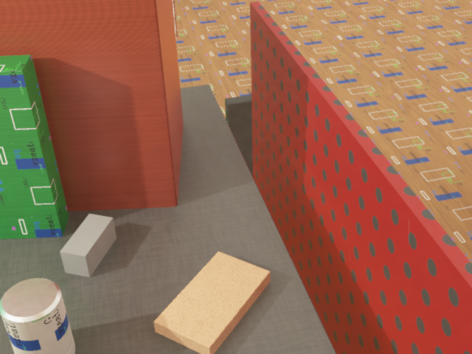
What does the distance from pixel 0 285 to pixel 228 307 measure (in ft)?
1.160

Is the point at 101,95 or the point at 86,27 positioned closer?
the point at 86,27

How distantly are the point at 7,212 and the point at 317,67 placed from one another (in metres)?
2.661

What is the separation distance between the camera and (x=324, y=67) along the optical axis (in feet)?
11.334

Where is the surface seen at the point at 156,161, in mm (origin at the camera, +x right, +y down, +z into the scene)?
(-131, -25, 1043)

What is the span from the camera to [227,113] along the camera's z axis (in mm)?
2130

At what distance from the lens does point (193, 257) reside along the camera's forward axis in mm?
991

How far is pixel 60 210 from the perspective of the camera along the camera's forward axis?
1.030 meters

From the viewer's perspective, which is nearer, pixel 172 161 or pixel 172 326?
pixel 172 326

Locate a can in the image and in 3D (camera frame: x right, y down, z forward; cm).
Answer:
(37, 318), at (-23.6, 16.8, 75.3)

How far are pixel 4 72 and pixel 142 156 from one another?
260 mm

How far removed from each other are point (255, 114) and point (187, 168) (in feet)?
1.269

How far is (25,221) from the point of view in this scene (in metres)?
1.019

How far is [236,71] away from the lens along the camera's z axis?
3.443 m

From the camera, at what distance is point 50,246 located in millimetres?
1021

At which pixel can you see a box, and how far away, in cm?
[212, 303], 88.0 cm

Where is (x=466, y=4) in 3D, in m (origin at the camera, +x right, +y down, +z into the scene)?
(1.519, -1.140, 4.174)

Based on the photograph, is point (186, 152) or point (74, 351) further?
point (186, 152)

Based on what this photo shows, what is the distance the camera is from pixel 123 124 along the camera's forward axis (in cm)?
100.1
